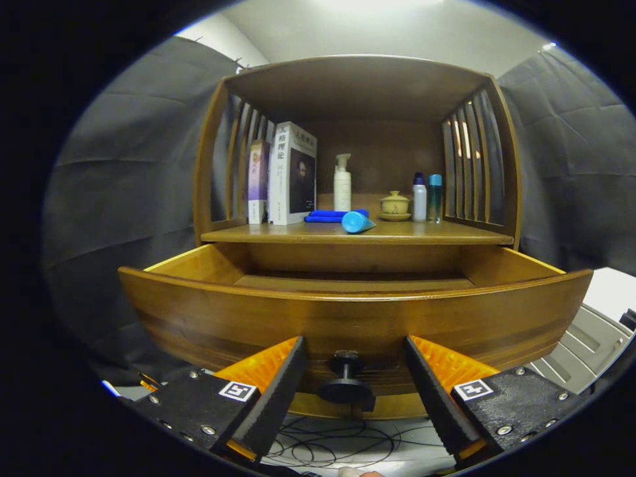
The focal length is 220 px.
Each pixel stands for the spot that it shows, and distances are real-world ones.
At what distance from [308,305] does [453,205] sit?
55.7cm

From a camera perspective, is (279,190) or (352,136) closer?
(279,190)

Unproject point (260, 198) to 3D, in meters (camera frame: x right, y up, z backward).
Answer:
(-0.140, 0.110, -0.505)

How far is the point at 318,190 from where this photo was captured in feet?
2.118

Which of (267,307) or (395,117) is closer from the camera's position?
(267,307)

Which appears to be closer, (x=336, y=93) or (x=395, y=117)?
(x=336, y=93)

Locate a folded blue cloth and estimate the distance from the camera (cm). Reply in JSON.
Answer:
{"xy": [329, 214], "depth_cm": 49.9}

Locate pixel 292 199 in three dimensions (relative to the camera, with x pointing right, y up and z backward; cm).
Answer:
(-5.8, 9.8, -47.5)

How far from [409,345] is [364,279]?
310 mm

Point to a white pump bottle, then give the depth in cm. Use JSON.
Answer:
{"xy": [342, 185], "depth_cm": 52.6}

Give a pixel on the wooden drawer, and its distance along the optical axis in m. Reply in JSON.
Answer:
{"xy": [355, 318], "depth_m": 0.131}

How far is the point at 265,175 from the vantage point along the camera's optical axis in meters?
0.507

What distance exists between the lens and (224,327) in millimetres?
153

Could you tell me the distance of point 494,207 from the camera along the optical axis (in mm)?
319

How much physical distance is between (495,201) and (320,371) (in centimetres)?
44.2

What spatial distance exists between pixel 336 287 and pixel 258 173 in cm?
34.8

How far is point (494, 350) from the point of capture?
11.6 centimetres

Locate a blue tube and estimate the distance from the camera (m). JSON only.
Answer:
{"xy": [356, 222], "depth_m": 0.298}

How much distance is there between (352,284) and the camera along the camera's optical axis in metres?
0.403

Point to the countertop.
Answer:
[454,232]

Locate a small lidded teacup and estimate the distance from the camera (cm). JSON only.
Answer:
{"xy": [395, 205], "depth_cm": 48.7}

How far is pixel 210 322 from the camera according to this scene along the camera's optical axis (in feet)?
0.510

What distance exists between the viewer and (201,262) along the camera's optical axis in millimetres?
322
